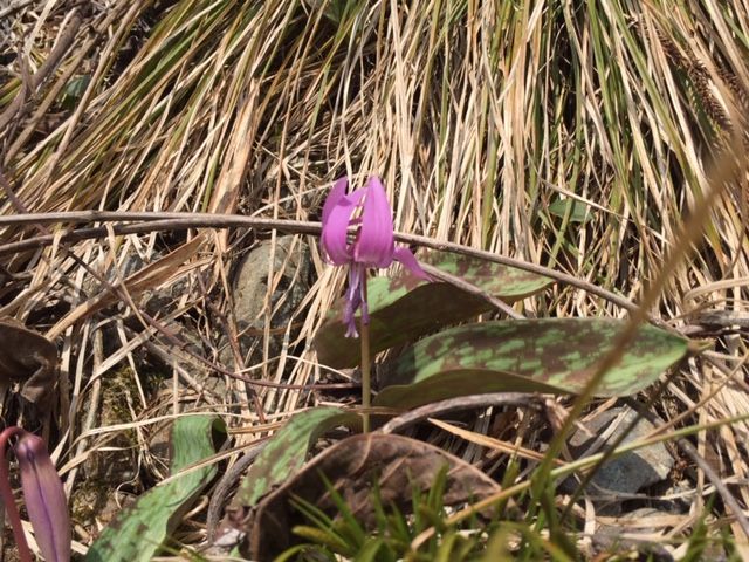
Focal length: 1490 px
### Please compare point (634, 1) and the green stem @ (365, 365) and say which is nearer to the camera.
the green stem @ (365, 365)

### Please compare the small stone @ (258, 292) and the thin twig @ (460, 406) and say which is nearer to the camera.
the thin twig

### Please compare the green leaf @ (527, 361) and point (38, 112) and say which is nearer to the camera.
the green leaf @ (527, 361)

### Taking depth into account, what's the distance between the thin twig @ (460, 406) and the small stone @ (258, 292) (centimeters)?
14.7 cm

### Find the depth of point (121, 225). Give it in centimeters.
59.2 cm

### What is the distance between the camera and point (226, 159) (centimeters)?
67.8 cm

